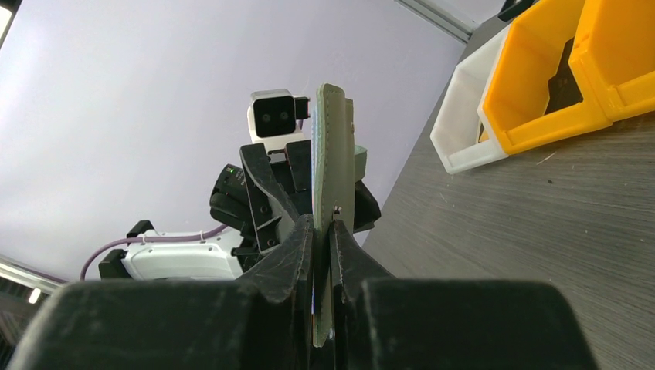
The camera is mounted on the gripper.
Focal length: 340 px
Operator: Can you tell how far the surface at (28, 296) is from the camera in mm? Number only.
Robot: 768
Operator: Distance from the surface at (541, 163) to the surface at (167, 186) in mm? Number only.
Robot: 766
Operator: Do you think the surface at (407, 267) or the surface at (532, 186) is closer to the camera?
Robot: surface at (532, 186)
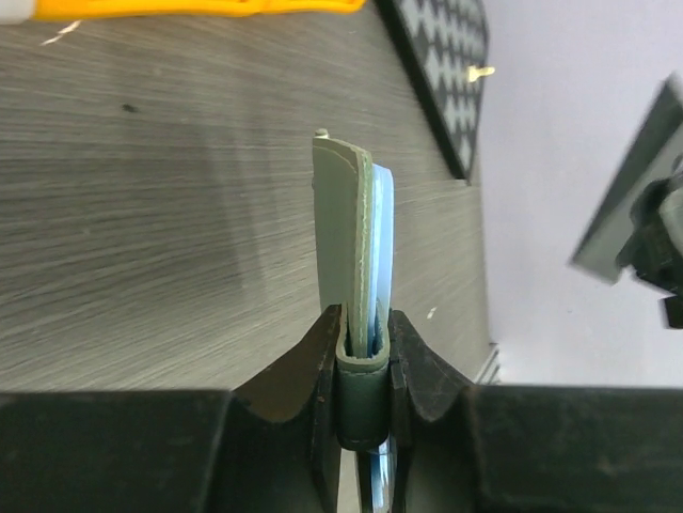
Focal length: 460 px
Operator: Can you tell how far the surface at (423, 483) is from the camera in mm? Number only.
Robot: 54
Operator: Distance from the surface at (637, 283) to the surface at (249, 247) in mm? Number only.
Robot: 668
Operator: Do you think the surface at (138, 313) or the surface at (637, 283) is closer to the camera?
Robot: surface at (138, 313)
